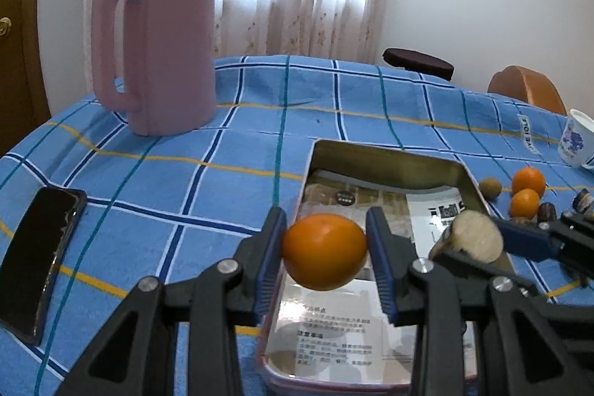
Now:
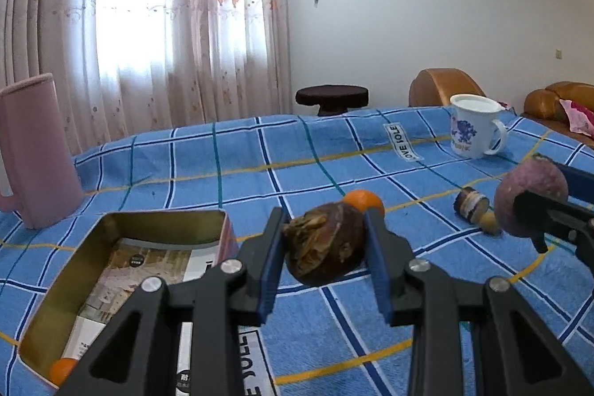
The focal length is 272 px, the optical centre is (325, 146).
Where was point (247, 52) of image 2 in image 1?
[347, 0]
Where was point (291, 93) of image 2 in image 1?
[377, 50]
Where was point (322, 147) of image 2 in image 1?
[473, 119]
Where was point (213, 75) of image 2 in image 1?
[314, 14]
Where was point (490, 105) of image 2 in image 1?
out of view
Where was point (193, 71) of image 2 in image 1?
[298, 5]
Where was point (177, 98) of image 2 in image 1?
[276, 28]
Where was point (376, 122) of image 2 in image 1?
[511, 110]
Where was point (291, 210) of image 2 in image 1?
[468, 169]
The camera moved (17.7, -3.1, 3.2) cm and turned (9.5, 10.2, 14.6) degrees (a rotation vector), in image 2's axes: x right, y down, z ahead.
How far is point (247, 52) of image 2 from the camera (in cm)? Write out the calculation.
Match in image 1: (347, 0)
Lens distortion: too large to triangulate
Depth: about 196.6 cm
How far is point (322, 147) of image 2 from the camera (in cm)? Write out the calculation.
Match in image 1: (473, 119)
Lens distortion: too large to triangulate
Depth: about 44.5 cm
